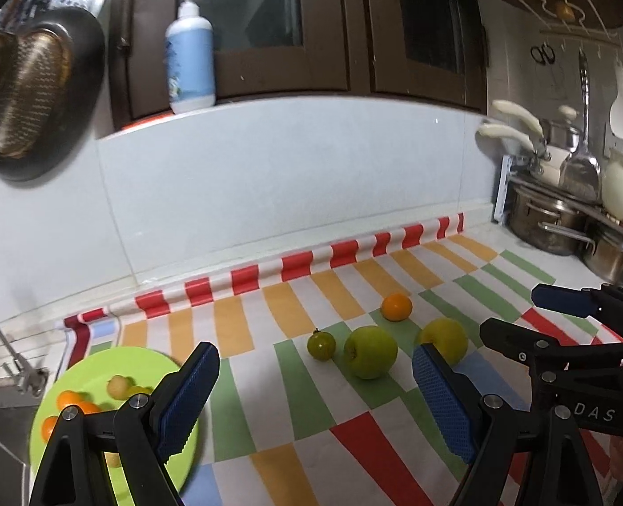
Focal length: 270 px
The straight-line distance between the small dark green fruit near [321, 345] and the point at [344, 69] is 41.2 cm.
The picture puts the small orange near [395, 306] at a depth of 29.1 cm.
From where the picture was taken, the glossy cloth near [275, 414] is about 20.4 cm away.
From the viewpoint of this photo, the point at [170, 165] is 28.5 cm away.
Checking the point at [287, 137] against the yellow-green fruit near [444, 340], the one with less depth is the yellow-green fruit near [444, 340].
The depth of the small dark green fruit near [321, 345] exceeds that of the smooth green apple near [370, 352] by 3.7 cm.
